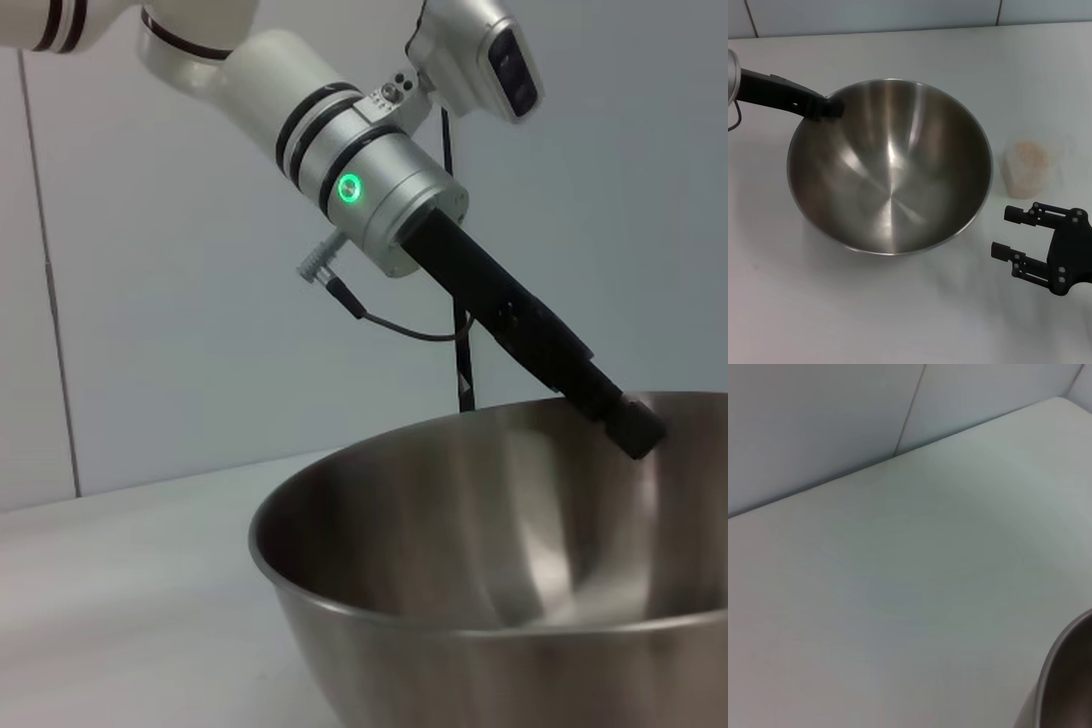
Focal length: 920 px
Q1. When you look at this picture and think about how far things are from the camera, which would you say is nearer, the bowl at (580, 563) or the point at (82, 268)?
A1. The bowl at (580, 563).

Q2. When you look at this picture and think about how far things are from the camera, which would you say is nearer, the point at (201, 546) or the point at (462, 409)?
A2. The point at (201, 546).

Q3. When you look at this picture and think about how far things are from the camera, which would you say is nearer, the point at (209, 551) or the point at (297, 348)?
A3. The point at (209, 551).

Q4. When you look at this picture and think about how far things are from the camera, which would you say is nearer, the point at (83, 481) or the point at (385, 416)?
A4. The point at (83, 481).

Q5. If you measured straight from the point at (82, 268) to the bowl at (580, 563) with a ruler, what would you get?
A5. Around 562 millimetres.

